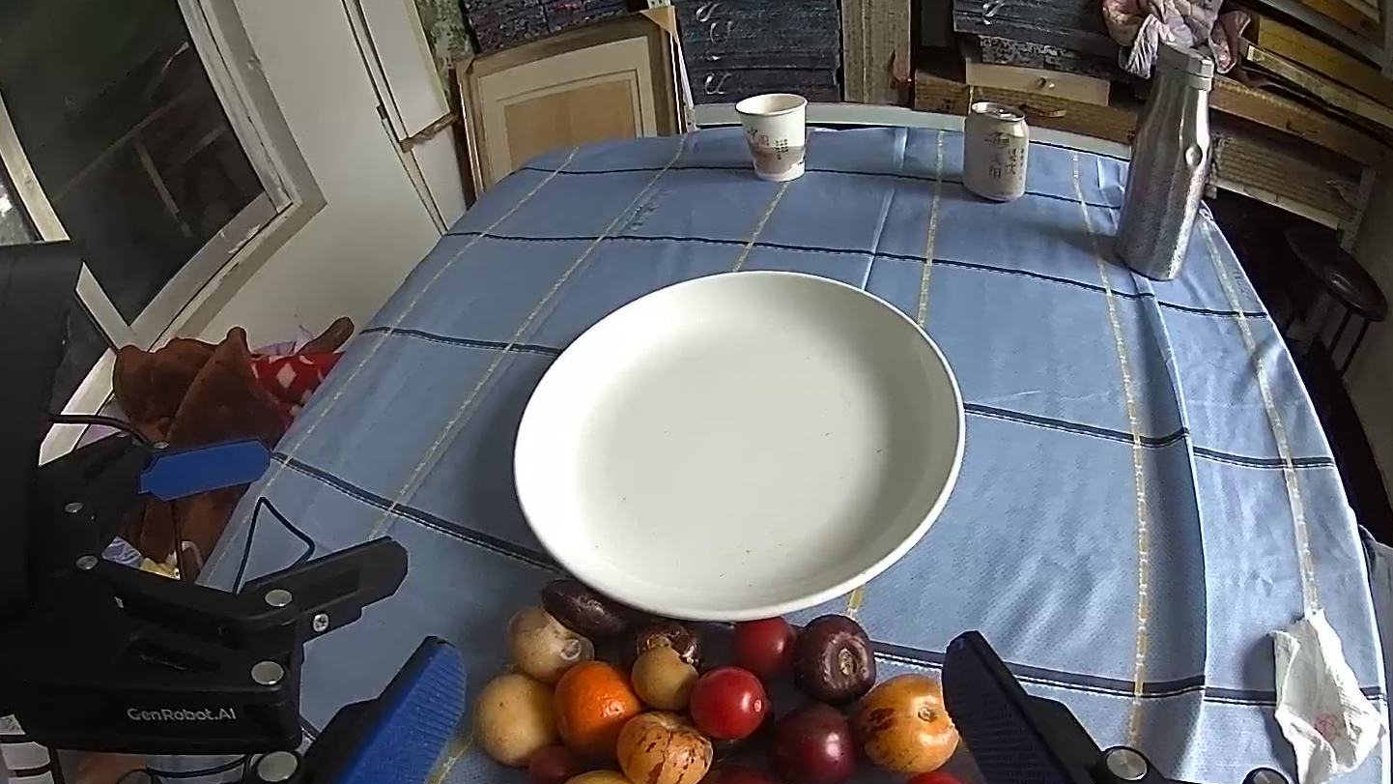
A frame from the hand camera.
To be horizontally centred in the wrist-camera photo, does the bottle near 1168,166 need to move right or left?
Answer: Left
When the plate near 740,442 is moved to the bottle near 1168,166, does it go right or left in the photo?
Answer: Right
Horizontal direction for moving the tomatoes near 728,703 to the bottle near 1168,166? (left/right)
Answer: Right
